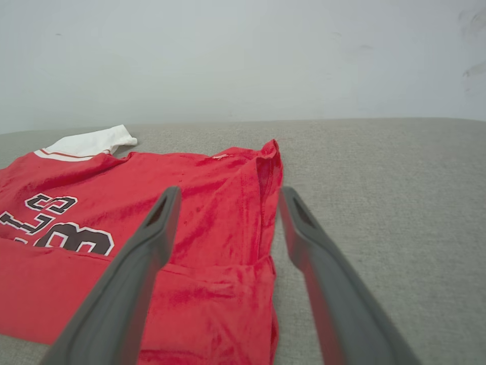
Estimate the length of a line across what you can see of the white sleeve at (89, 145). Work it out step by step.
Actual size ≈ 14.8 cm
Edge pixels: (39, 156), (131, 136)
Size in the image = √((131 − 39)² + (156 − 136)²) = 94 px
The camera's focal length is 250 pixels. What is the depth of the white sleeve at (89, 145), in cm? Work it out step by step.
Depth = focal length × actual size ÷ size in the image = 250 × 14.8 ÷ 94 = 39.4 cm
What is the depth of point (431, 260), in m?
0.18
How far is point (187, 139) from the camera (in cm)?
38.4
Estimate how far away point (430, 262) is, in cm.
18.3
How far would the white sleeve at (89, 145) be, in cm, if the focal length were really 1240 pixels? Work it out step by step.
Depth = focal length × actual size ÷ size in the image = 1240 × 14.8 ÷ 94 = 195.2 cm
